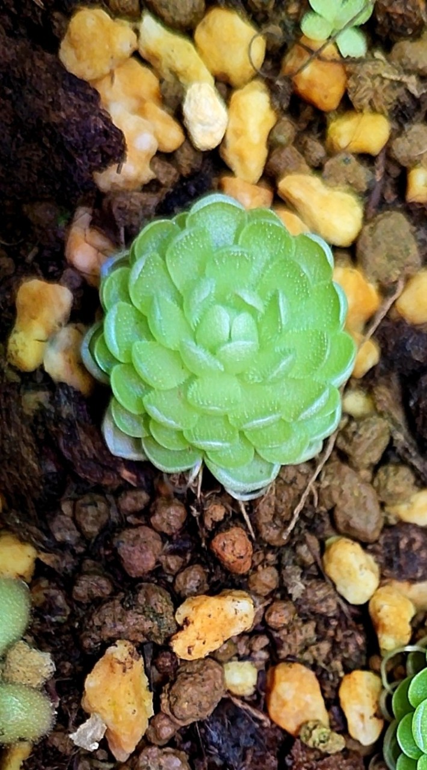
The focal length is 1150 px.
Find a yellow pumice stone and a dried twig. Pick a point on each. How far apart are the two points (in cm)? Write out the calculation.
Yellow pumice stone: pixel (248, 131), depth ≈ 10.1 cm
Dried twig: pixel (309, 486), depth ≈ 10.3 cm
Offset in the image plane ≈ 3.2 cm
Depth offset = 10.3 - 10.1 = 0.2 cm
Total distance = √(offset in the image plane² + depth offset²) = √(3.2² + 0.2²) = 3.2 cm
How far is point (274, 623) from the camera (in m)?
0.102
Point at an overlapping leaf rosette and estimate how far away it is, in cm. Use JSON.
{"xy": [222, 344], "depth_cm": 9.4}
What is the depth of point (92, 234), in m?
0.101
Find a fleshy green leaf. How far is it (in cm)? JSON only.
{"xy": [245, 474], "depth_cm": 9.9}
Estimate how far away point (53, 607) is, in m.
0.100
